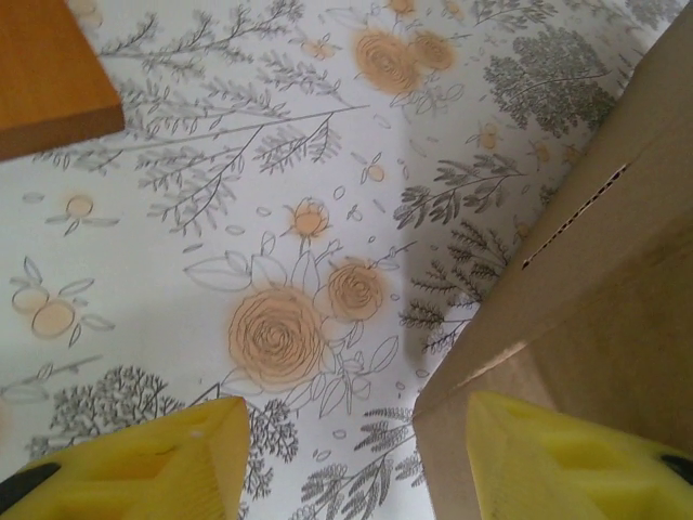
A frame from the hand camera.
Q: If the gripper's fingertips can travel only 10cm, is the box seen at (580, 333) within reach?
[A] No
[B] Yes
A: [B]
Q: Which way, left or right, should the wooden board seen at (59, 98) be dragged across the image to reach the box seen at (580, 333)?
[A] left
[B] right
A: [B]
Q: From the box seen at (580, 333), which vertical direction in the image leads to the wooden board seen at (59, 98)? Pick up or down.
[A] up
[B] down
A: [A]
Q: Which way does the wooden board seen at (59, 98) need to move relative to the camera to reach the box seen at (580, 333), farther or closer?
[A] farther
[B] closer
A: [B]
